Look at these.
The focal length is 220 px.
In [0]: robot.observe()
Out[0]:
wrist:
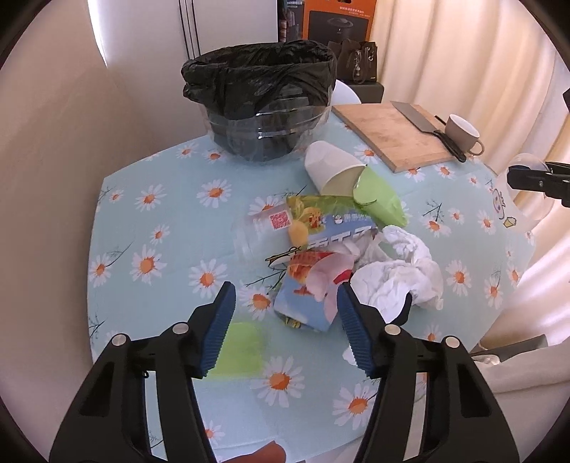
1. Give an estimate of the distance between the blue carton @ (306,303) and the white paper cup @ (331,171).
roughly 182 millimetres
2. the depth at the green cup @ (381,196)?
roughly 273 millimetres
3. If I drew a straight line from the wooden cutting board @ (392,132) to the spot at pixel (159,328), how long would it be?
roughly 573 millimetres
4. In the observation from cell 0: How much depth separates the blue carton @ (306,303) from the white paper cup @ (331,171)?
roughly 77 millimetres
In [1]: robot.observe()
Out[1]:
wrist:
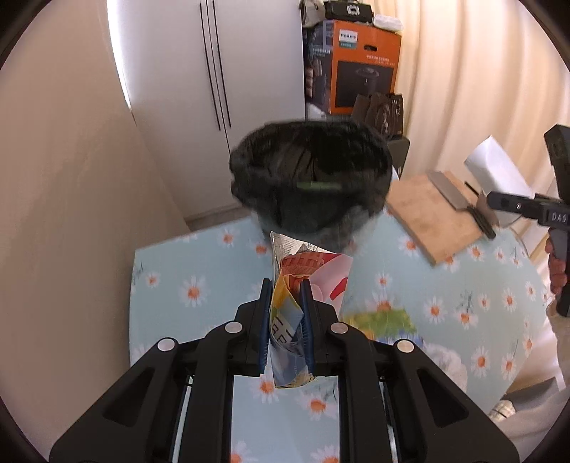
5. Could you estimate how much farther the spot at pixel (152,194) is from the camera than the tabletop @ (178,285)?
roughly 320 millimetres
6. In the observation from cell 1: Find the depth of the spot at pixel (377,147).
roughly 328 millimetres
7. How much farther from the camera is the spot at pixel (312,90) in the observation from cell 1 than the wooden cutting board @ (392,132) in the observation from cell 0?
648 millimetres
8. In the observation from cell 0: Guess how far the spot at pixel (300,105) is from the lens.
roughly 269 millimetres
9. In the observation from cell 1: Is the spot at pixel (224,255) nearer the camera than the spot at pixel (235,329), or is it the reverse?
the spot at pixel (235,329)
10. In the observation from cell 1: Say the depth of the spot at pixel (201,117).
roughly 1036 millimetres
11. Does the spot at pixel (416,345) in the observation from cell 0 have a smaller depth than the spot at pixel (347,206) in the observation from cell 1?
yes
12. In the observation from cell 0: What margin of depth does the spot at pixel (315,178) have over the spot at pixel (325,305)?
roughly 102 millimetres
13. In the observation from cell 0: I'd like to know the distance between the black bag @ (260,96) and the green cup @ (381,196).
roughly 205 millimetres
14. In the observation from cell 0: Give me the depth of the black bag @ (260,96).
roughly 238 millimetres
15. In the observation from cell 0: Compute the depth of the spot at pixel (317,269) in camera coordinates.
roughly 228 millimetres
